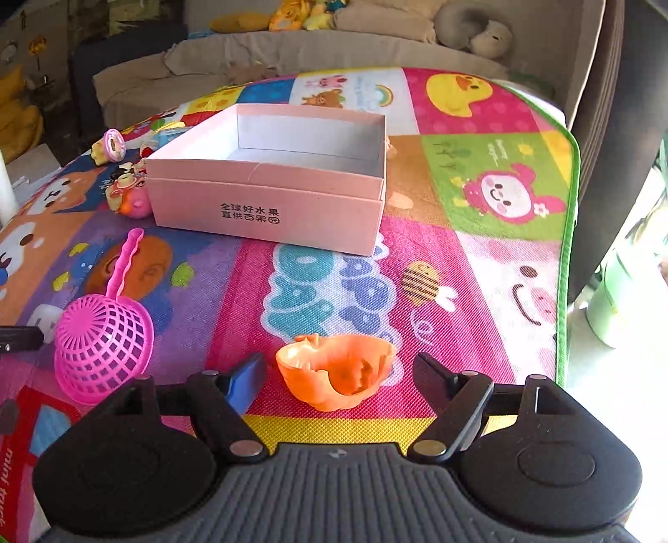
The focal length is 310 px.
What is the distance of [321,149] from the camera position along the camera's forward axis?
377mm

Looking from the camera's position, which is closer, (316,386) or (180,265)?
(316,386)

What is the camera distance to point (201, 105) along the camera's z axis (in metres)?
0.469

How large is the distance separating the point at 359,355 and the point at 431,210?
240 mm

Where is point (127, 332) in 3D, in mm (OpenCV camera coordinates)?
(-124, 29, 152)

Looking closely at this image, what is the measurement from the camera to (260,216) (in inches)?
9.10

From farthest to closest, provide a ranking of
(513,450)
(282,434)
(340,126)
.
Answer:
(340,126) > (282,434) > (513,450)

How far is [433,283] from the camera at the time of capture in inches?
9.30

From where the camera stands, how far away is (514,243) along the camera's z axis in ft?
0.995

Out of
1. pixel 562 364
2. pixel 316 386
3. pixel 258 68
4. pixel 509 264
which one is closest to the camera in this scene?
pixel 316 386

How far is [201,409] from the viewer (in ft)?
0.229

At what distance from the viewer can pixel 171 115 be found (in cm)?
45.7

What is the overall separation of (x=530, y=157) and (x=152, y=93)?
5.928 ft

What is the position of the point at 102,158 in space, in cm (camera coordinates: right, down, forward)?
(-35.6, -18.7, 34.2)

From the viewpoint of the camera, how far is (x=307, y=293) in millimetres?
213

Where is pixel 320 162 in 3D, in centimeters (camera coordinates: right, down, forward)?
(-2.3, -14.9, 36.6)

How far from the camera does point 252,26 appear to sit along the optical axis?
4.151 feet

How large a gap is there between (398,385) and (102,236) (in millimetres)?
294

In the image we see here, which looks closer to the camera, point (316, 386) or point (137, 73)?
point (316, 386)

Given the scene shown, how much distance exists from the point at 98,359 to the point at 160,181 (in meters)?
0.154

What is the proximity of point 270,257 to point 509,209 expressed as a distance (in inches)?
11.24

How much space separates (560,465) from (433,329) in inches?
6.33

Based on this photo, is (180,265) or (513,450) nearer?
(513,450)
